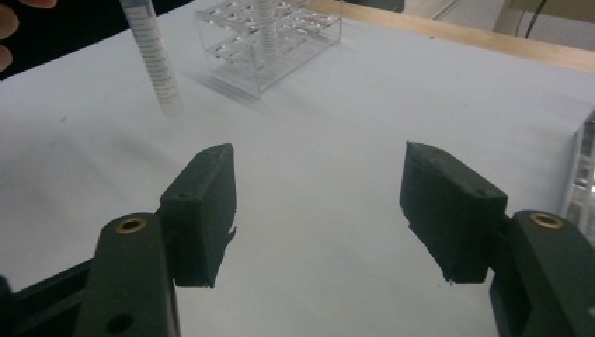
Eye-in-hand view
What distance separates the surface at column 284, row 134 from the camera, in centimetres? The camera is 28.2 centimetres from the surface at column 284, row 134.
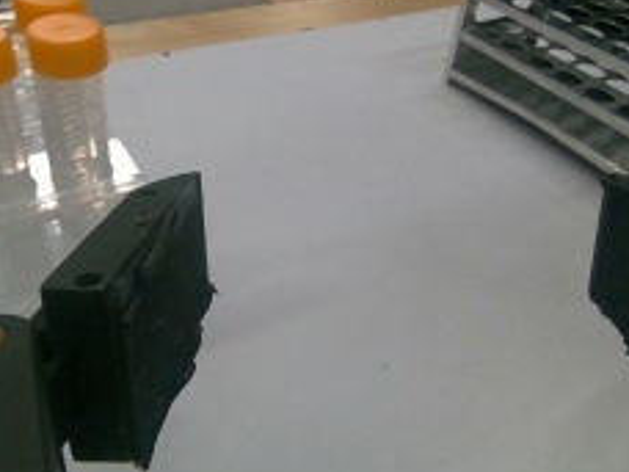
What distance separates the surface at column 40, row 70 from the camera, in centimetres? The camera is 16.5 centimetres from the surface at column 40, row 70.
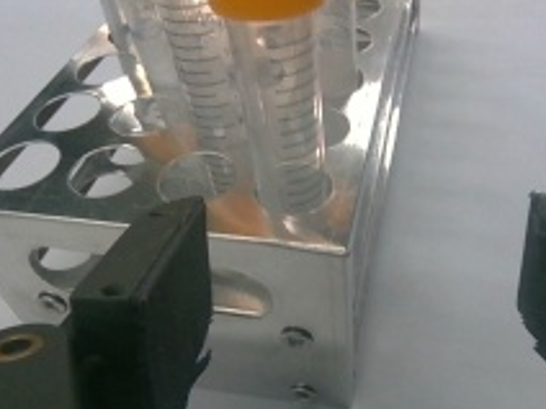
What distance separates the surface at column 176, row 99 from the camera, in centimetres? The camera is 16.4 centimetres from the surface at column 176, row 99.
